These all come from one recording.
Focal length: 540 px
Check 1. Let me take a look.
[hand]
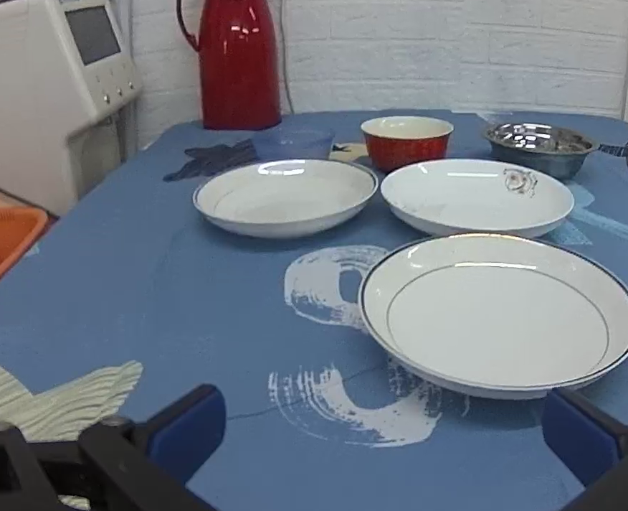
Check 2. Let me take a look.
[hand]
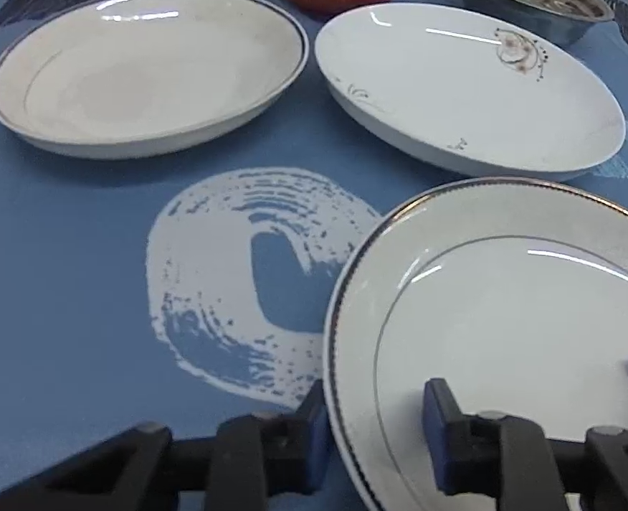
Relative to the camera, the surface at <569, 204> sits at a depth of 21.0 centimeters.
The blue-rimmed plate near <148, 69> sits 28.9 centimeters from the camera.
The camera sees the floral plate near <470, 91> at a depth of 31.1 centimeters.
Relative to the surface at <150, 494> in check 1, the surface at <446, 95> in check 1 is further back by 87.7 centimeters.
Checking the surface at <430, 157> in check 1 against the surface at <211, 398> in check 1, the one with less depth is the surface at <211, 398> in check 1.
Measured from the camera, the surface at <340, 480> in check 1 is 24.0 centimeters away.
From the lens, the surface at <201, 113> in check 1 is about 98.1 centimeters away.
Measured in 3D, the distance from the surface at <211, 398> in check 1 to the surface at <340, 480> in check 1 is 13.6 centimeters.
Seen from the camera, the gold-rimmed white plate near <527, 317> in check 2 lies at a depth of 19.0 centimeters.
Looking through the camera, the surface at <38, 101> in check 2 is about 25.7 centimeters away.
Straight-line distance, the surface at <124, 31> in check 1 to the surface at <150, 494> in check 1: 99.9 centimeters.
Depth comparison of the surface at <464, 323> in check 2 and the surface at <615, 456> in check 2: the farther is the surface at <464, 323> in check 2.
